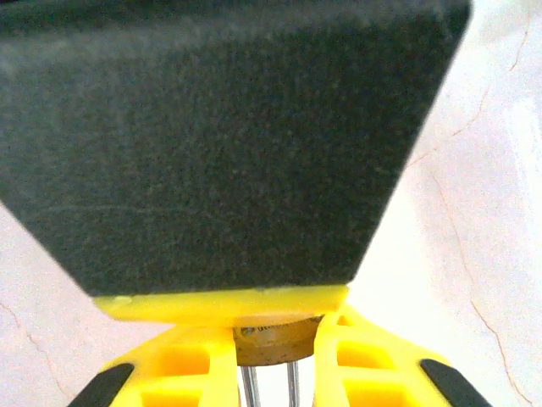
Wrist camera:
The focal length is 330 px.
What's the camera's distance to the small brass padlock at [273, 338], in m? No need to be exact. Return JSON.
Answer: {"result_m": 0.07}
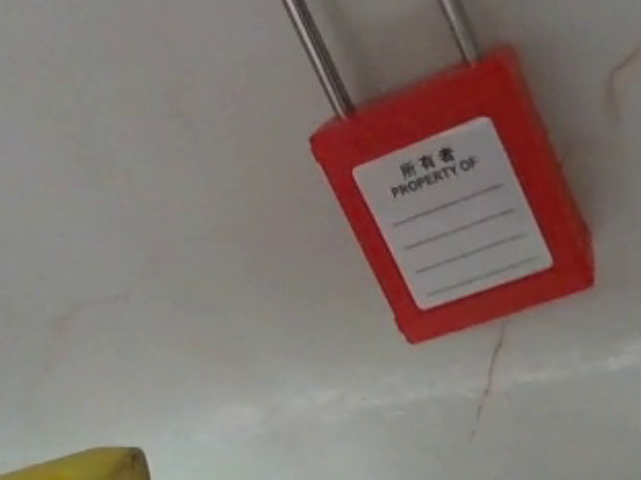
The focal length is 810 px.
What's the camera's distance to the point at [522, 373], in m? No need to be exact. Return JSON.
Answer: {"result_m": 0.17}
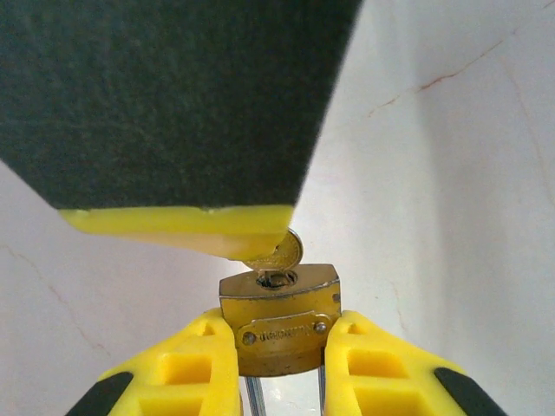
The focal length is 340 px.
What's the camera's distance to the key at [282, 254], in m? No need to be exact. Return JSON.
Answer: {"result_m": 0.08}
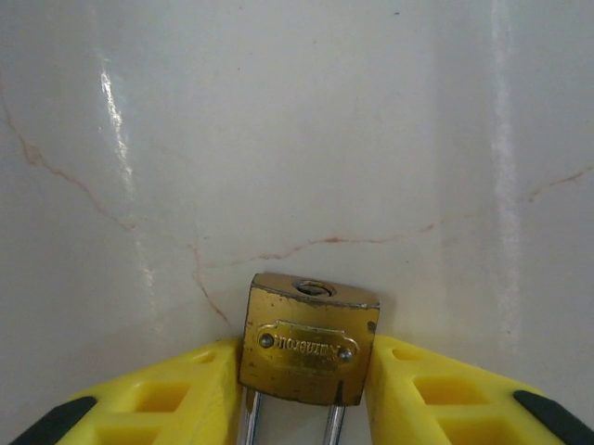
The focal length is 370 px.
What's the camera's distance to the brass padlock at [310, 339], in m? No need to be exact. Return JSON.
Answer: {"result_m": 0.08}
